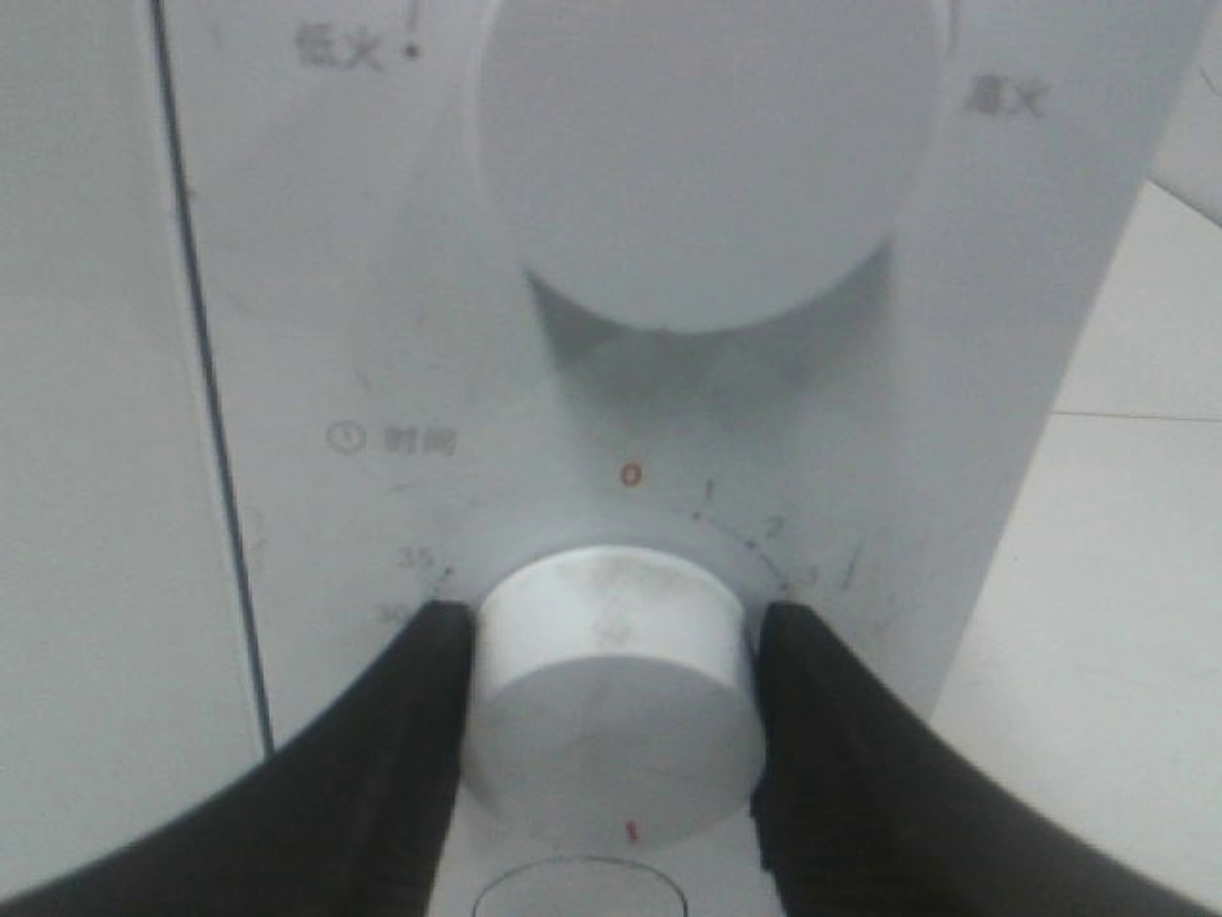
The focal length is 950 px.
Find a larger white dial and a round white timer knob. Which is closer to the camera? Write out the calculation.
Larger white dial: pixel (707, 136), depth: about 7.5 cm
Round white timer knob: pixel (610, 688), depth: about 10.6 cm
Compare the depths: 7.5 < 10.6
Answer: larger white dial
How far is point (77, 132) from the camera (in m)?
0.09
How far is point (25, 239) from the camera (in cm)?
9.6
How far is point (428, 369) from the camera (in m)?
0.10
